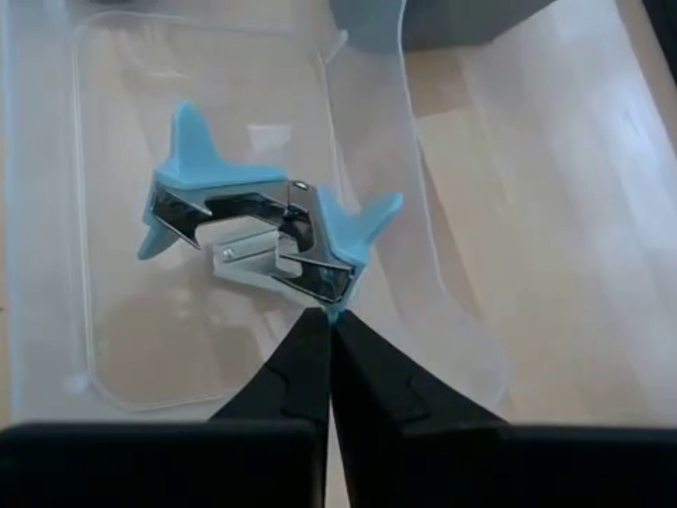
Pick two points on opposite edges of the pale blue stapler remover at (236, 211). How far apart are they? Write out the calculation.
Real size ~ 5.6 cm
Endpoints: (154, 177), (364, 266)
Size in the image = sqrt((364 - 154)**2 + (266 - 177)**2) = 228 px
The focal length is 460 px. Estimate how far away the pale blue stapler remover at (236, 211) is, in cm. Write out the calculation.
Depth = focal length * real size / size in the image = 460 * 5.6 / 228 = 11.3 cm
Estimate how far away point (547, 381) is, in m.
0.254
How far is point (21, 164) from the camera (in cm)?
18.4
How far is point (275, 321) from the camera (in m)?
0.208
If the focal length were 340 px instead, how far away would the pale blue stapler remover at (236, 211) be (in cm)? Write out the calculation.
Depth = focal length * real size / size in the image = 340 * 5.6 / 228 = 8.4 cm
